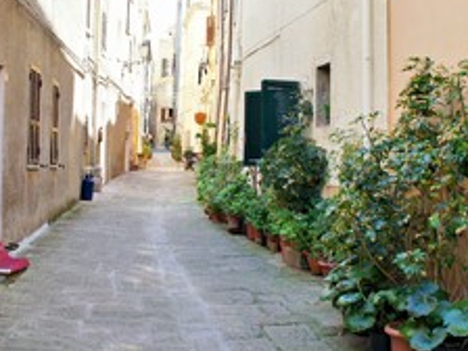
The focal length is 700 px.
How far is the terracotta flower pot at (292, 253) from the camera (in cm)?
879.7
